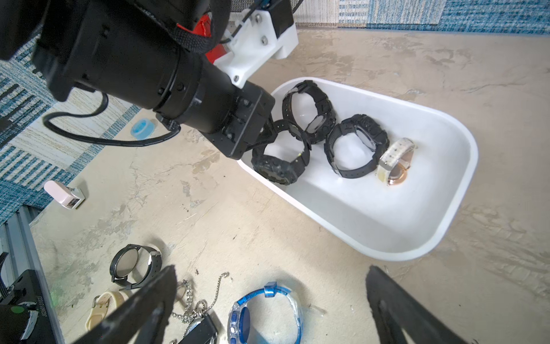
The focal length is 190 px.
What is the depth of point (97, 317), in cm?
26.8
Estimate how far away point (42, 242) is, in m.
0.393
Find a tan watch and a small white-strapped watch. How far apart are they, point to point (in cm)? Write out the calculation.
Tan watch: pixel (111, 299), depth ≈ 28.4 cm
Small white-strapped watch: pixel (394, 162), depth ≈ 21.0 cm
Offset in the image plane ≈ 41.3 cm
Depth offset = 28.4 - 21.0 = 7.4 cm
Straight-line distance = √(offset in the image plane² + depth offset²) = √(41.3² + 7.4²) = 42.0 cm
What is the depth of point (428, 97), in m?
0.295
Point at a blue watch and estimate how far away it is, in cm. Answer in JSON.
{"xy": [239, 314], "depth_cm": 20.2}
